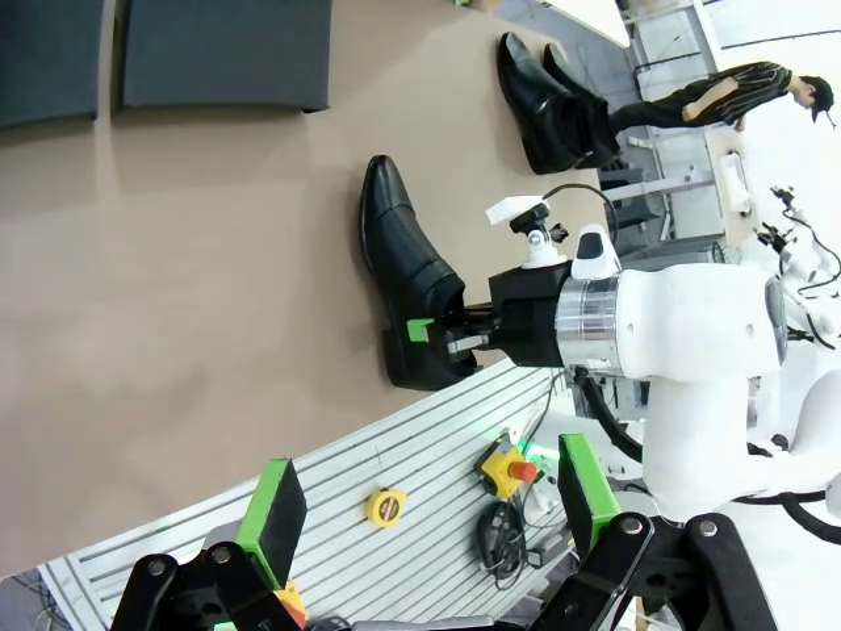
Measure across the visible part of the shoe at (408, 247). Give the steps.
Physical span ≈ 27.1 cm
Endpoints: (389, 157), (438, 389)
Span in pixels = √((438 − 389)² + (389 − 157)²) = 237 px
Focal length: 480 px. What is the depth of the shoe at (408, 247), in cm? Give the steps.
Distance from the camera = focal length × physical span ÷ span in pixels = 480 × 27.1 ÷ 237 = 54.9 cm
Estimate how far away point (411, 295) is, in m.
0.507
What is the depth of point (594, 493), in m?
0.117
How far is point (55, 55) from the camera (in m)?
0.258
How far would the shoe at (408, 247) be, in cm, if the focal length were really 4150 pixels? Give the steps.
Distance from the camera = focal length × physical span ÷ span in pixels = 4150 × 27.1 ÷ 237 = 474.5 cm
